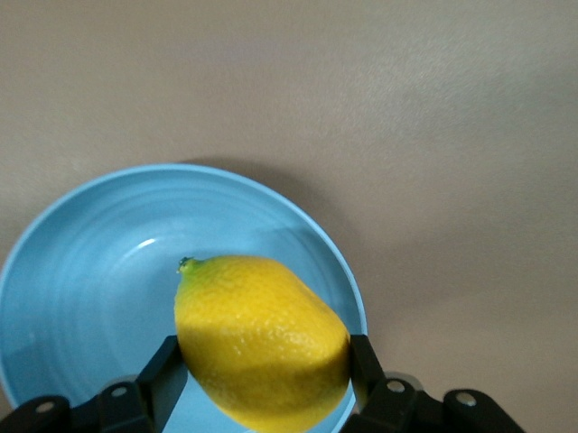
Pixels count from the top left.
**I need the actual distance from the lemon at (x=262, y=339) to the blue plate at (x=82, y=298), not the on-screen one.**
around 12.7 cm

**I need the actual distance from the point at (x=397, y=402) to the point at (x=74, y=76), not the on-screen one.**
around 21.3 cm

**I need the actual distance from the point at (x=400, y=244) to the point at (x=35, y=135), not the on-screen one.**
around 21.4 cm

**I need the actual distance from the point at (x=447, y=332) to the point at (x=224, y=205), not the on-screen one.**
around 15.6 cm

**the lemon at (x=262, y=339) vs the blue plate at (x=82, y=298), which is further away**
the blue plate

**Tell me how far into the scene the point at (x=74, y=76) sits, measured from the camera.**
around 18.5 cm

